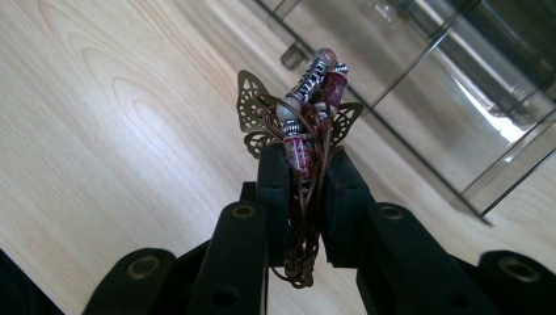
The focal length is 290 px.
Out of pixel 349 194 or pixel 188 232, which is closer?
pixel 349 194

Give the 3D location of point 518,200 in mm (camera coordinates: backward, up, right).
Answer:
(-192, -29, 164)

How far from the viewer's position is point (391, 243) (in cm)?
6.1

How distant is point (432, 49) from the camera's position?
0.631ft

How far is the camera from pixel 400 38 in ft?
0.63

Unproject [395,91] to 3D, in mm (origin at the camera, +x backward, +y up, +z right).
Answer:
(-193, 45, 80)

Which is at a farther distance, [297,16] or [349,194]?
[297,16]

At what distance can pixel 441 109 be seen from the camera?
7.58 inches

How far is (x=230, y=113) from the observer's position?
0.637 ft

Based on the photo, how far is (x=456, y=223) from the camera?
0.632 ft

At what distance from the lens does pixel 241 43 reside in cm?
19.4

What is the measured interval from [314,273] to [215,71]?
0.15m

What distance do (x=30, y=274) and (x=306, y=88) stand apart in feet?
0.76

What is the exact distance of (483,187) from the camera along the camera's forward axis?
0.19 meters

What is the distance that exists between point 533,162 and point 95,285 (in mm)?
311

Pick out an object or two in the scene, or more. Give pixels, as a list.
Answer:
- clear smoky plastic drawer box (446, 84)
- beaded bracelet (308, 104)

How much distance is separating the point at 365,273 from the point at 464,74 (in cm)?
18.1
